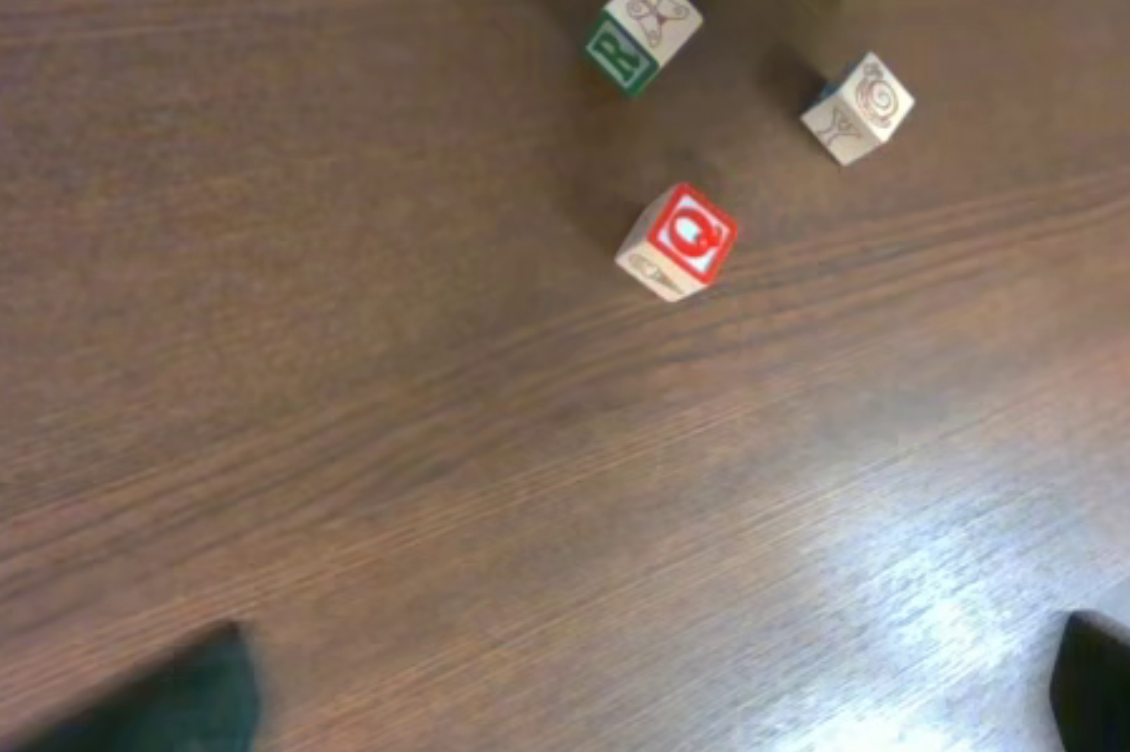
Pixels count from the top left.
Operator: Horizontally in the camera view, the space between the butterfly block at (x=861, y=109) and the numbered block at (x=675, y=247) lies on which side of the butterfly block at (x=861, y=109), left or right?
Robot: Left
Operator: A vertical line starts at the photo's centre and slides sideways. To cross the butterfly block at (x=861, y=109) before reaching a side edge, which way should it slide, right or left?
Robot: Right
